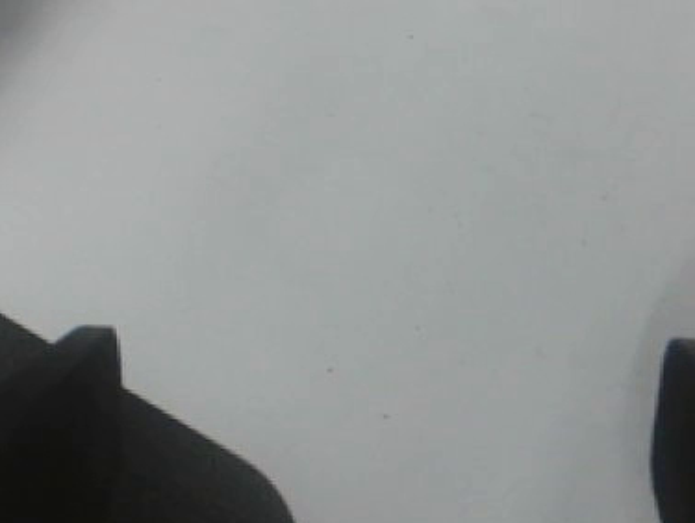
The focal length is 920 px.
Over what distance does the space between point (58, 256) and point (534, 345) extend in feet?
0.654

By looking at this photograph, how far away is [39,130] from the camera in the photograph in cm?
41.4

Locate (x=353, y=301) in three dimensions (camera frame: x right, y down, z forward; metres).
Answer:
(0.002, 0.016, 0.381)

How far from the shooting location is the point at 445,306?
37.6 centimetres

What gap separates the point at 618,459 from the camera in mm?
355

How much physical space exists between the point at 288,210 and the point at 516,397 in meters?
0.120

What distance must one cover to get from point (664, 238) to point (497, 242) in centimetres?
6.8

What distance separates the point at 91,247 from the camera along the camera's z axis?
0.397m

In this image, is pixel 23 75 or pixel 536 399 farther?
pixel 23 75

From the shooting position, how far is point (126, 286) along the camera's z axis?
1.281ft

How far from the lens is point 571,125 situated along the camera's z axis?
1.290 feet

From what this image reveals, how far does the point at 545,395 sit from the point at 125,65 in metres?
0.233

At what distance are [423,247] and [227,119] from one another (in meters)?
0.105

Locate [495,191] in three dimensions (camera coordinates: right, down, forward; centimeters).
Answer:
(6.3, -2.9, 38.8)

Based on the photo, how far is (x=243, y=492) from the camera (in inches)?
14.33

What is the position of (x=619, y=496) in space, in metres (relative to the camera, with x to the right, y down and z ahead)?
(0.101, 0.086, 0.351)

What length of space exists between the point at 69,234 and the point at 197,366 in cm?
8.1

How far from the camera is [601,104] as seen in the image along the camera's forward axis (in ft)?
1.295

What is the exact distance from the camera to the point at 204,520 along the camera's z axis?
362mm
